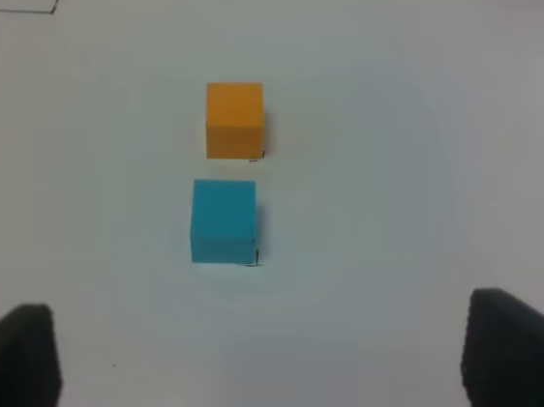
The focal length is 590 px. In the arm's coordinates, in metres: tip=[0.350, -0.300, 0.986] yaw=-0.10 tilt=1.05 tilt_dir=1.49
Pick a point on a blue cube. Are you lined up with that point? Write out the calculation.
Blue cube: pixel (224, 222)
Where the gripper would land if lowered straight down: below the image
Offset right in the image ≈ -0.006 m
Offset up in the image ≈ 0.150 m
Image right, in the arm's axes = (cos(yaw), sin(yaw)) = (cos(-0.10), sin(-0.10)) = (0.995, -0.100)
Image up, in the arm's axes = (-sin(yaw), cos(yaw)) = (0.100, 0.995)
Move = offset right · image right + offset up · image up = -0.006 · (0.995, -0.100) + 0.150 · (0.100, 0.995) = (0.009, 0.150) m
Target = tip + move = (0.350, -0.300) + (0.009, 0.150) = (0.359, -0.150) m
Distance to move = √(0.009² + 0.150²) = 0.150 m
Lined up (within 0.02 m)? 0.150 ≥ 0.02, so no
